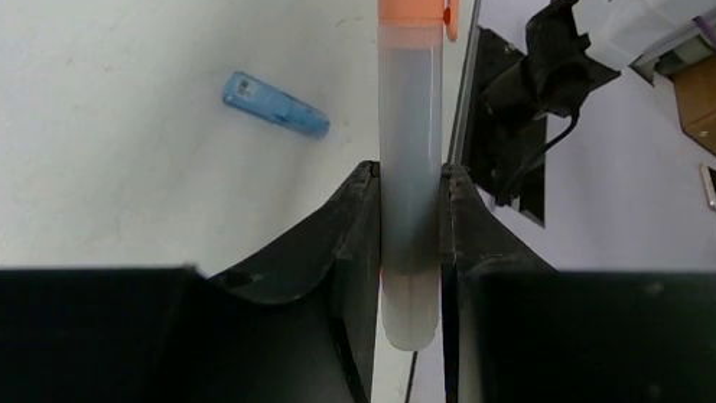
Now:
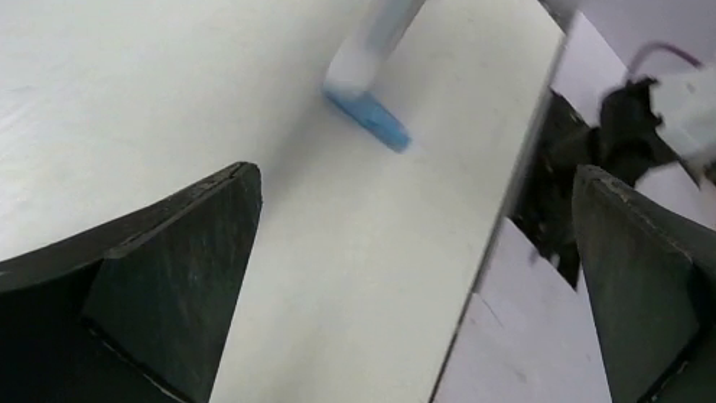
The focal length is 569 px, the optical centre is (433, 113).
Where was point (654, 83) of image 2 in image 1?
[574, 0]
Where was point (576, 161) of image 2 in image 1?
[515, 97]
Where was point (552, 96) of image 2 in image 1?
[480, 32]
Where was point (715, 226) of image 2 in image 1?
[675, 120]
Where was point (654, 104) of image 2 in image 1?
[577, 24]
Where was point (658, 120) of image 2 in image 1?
[585, 40]
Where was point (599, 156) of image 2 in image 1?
[535, 90]
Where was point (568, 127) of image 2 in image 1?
[501, 63]
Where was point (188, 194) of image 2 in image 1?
on the gripper
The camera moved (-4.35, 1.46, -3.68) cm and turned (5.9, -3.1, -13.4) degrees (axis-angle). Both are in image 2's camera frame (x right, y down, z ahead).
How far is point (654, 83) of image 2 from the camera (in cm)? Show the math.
Same point in image 1: (574, 0)
Lens distortion: small
With the camera's turn undone = (574, 0) rotated by (-5.9, 3.1, 13.4) degrees = (621, 97)
Disparity in x = 621 − 654 = -33 px
Pixels from centre = 621 − 433 = 188 px
Depth = (focal length × move right − pixels from centre × move ahead) / disparity = (569 × (-4.35) − 188 × (-3.68)) / (-33) = (-2475.15 − (-691.84)) / (-33) = -1783.31 / (-33) = 54.0 cm
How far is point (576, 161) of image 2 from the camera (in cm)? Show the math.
Same point in image 1: (515, 97)
Lens distortion: small
With the camera's turn undone = (515, 97) rotated by (-5.9, 3.1, 13.4) degrees = (541, 179)
Disparity in x = 541 − 576 = -35 px
Pixels from centre = 541 − 433 = 108 px
Depth = (focal length × move right − pixels from centre × move ahead) / disparity = (569 × (-4.35) − 108 × (-3.68)) / (-35) = (-2475.15 − (-397.44)) / (-35) = -2077.71 / (-35) = 59.4 cm
